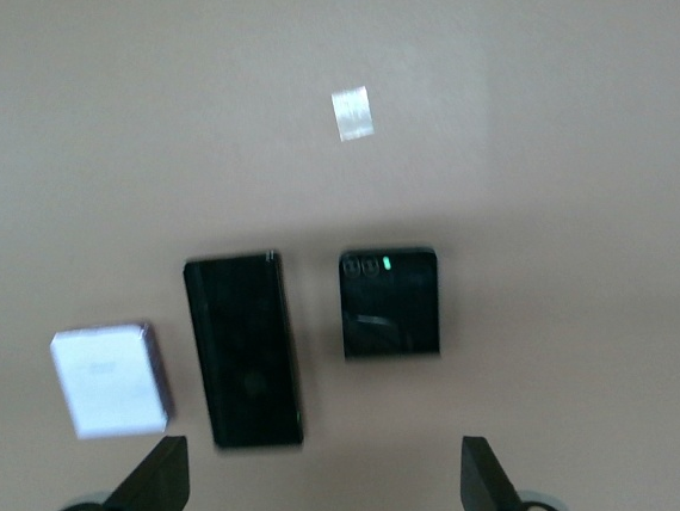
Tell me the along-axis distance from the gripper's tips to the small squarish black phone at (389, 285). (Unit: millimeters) Approximately 166 millimeters.
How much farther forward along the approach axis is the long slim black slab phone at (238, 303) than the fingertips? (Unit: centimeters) Estimated 17.9 centimeters.
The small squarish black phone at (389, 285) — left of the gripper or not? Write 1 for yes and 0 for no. 0
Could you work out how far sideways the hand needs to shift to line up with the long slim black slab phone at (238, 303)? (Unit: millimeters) For the long slim black slab phone at (238, 303): 76 millimeters left.
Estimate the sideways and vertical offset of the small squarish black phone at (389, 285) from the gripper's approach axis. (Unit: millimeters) In the gripper's own frame, pointing the fingers straight at the small squarish black phone at (389, 285) calls for a shift of 35 millimeters right and 38 millimeters up.
